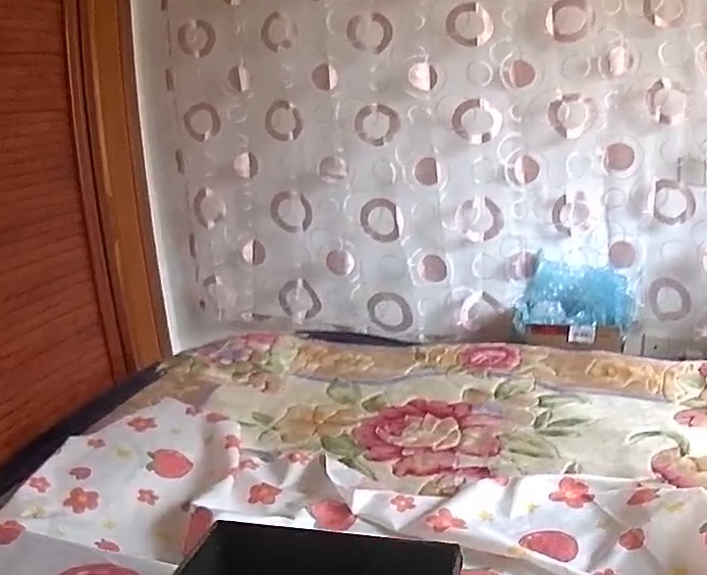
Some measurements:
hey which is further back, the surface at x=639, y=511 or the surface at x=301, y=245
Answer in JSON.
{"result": "surface at x=301, y=245"}
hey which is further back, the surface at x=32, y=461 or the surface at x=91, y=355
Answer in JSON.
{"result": "surface at x=91, y=355"}
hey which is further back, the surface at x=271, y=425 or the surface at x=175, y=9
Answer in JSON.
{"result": "surface at x=175, y=9"}
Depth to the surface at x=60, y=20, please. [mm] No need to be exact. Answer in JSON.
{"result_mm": 1180}
